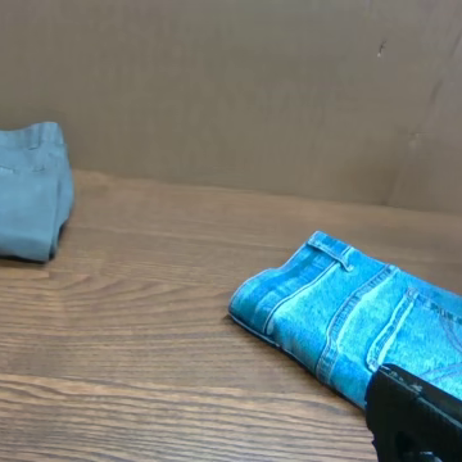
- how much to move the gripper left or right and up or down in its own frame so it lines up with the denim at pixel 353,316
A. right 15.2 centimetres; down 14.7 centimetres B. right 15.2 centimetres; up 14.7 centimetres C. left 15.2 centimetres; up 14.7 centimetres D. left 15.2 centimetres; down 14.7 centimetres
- A
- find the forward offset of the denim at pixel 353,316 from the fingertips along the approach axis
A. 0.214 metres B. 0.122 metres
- A
